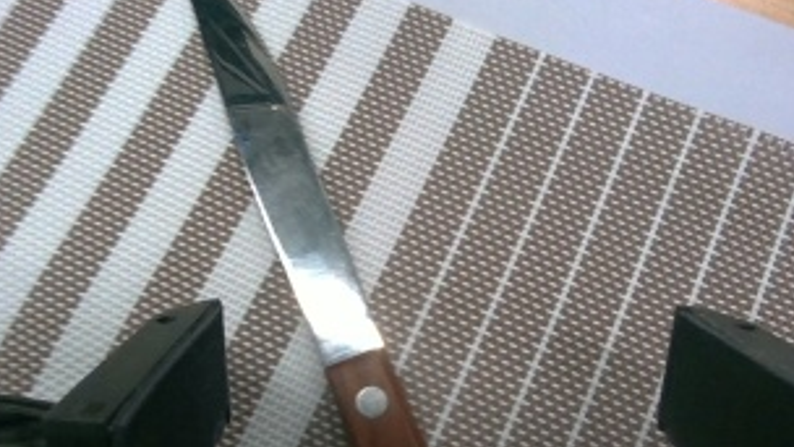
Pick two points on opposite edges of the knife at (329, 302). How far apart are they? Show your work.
Actual size: about 1.3 cm
Edges: (303, 314), (361, 290)
Apparent size = sqrt((361 - 303)^2 + (314 - 290)^2) = 63 px
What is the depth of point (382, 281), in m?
0.123
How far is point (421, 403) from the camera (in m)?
0.117
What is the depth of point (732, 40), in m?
0.135
